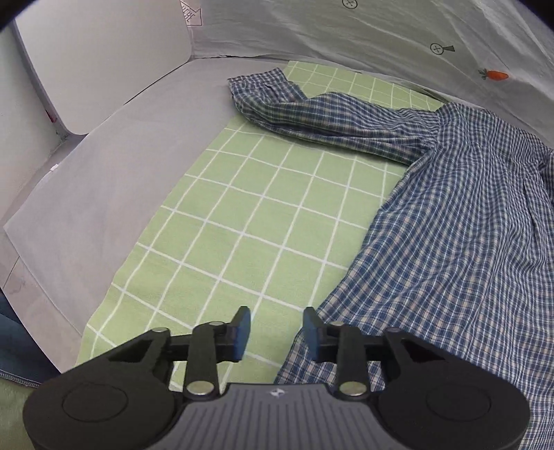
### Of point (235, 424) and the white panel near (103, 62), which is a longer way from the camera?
I'd go with the white panel near (103, 62).

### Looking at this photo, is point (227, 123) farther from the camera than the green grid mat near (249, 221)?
yes

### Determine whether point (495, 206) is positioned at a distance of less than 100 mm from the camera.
no

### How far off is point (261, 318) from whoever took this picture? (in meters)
0.202 m or so.

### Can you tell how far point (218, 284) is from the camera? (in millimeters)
It's about 216 mm away.

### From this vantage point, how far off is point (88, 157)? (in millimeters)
Close to 322 mm.

